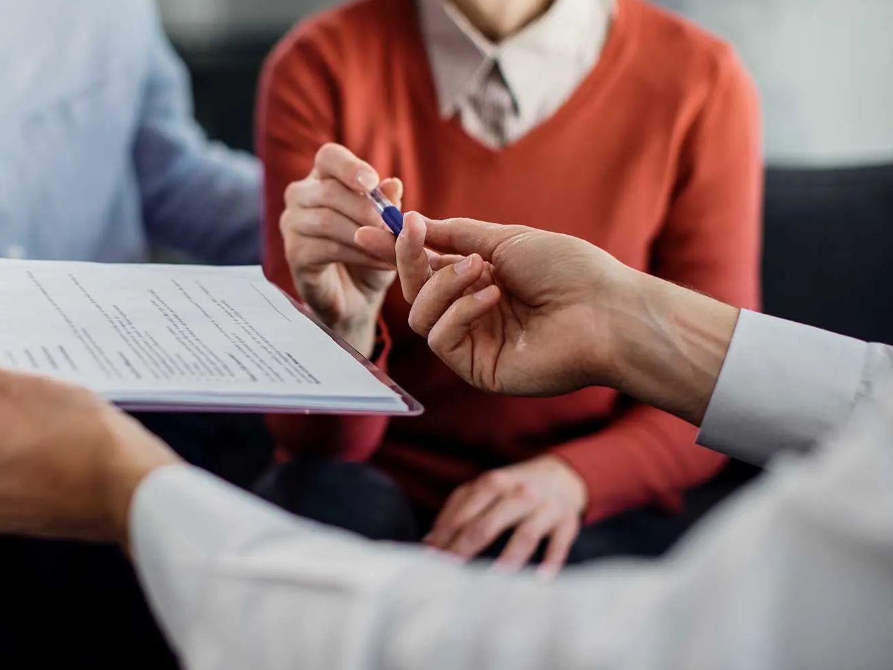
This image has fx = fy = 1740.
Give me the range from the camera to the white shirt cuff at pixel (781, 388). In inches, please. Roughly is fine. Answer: ~36 in
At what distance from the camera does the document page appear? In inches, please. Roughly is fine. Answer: ~33 in
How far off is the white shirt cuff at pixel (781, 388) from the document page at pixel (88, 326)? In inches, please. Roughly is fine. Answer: ~14 in
